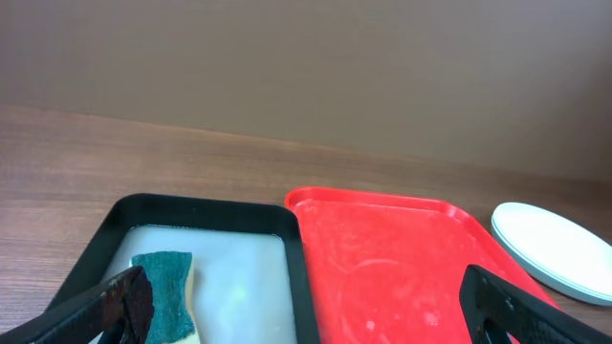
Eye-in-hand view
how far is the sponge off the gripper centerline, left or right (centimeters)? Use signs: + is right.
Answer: -12.1
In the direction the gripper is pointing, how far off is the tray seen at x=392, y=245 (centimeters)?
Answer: 25.2
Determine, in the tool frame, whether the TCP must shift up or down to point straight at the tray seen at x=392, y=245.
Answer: down
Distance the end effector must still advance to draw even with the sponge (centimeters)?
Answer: 13.7
